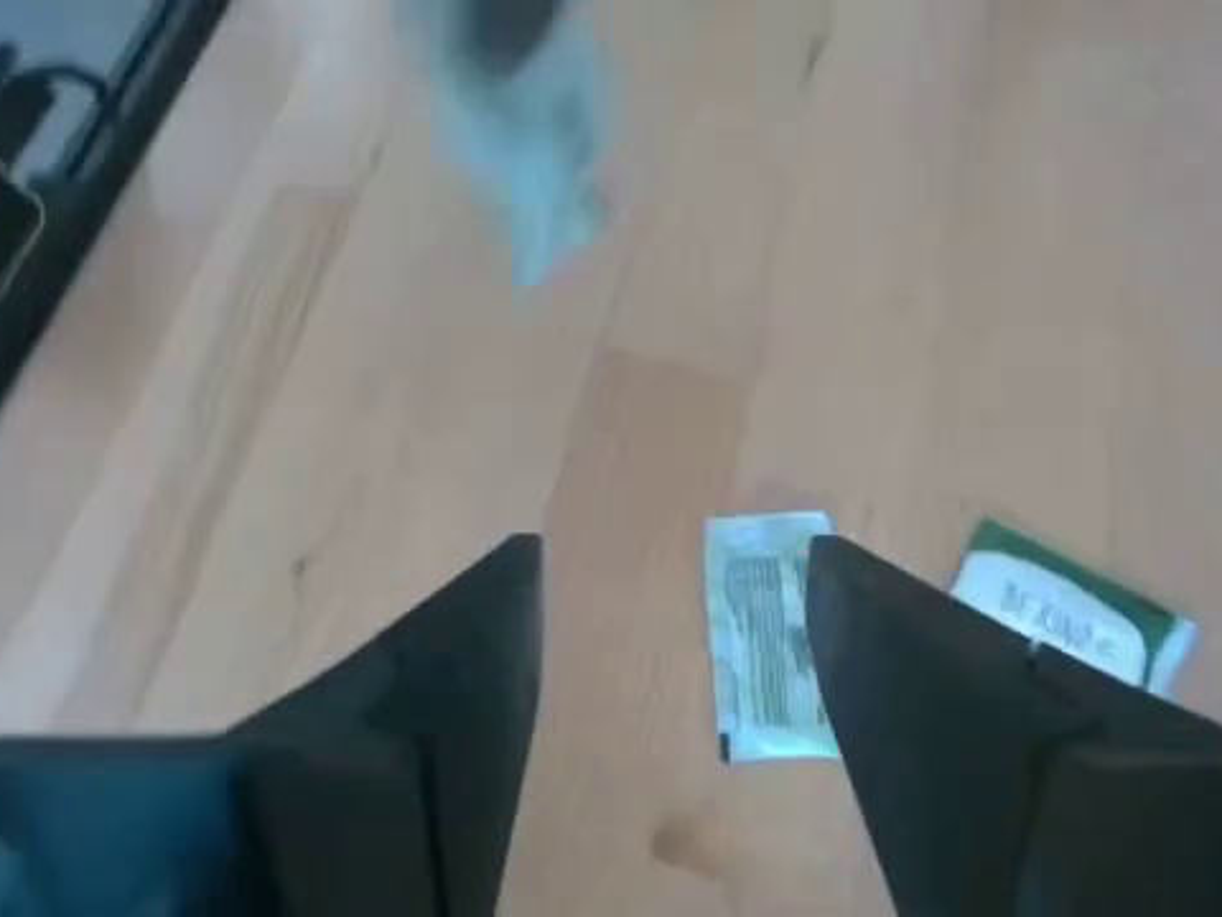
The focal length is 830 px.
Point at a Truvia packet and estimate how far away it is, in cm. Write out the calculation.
Pixel: (765, 683)
Opposite edges: (767, 516), (775, 758)
Size in the image = √((775 − 767)² + (758 − 516)²) = 242 px
Actual size ≈ 6.0 cm
Distance = focal length × actual size / size in the image = 830 × 6.0 / 242 = 20.6 cm
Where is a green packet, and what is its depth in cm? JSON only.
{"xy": [1055, 599], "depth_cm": 20.1}
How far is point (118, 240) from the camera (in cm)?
29.0
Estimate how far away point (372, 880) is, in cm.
4.9
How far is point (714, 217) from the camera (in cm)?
26.0
